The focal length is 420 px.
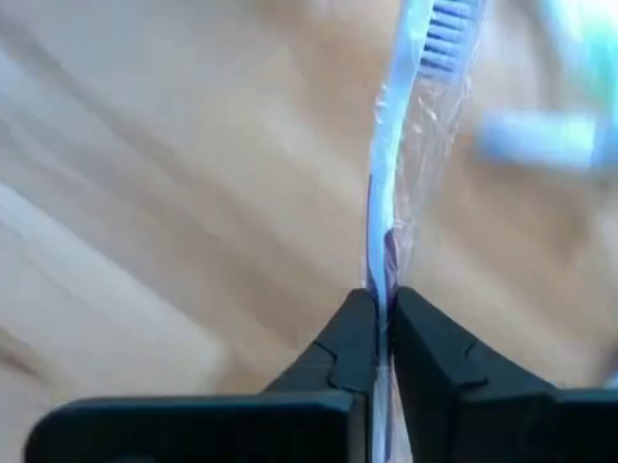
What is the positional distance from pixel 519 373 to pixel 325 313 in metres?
0.125

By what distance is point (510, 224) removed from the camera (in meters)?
0.196

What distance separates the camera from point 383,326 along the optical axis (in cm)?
9.7

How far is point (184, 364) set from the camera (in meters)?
0.174

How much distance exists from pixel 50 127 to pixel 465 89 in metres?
0.188

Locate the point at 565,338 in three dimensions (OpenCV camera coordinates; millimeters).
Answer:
(126, 53, 191)

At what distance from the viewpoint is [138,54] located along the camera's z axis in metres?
0.188

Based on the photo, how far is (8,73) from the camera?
0.182m

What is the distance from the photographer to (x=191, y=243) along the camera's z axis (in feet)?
0.591

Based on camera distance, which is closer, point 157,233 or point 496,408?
point 496,408

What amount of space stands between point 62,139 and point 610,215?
0.262 meters

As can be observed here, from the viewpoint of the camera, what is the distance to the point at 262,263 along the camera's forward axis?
7.17 inches

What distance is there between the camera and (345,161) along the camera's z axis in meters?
0.192

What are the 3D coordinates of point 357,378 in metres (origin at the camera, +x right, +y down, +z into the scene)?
(0.007, 0.022, 0.061)

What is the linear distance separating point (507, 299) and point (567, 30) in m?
0.152

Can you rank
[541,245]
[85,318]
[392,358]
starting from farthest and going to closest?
[541,245], [85,318], [392,358]

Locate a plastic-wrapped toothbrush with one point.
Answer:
(393, 167)

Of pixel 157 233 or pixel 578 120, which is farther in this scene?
pixel 578 120
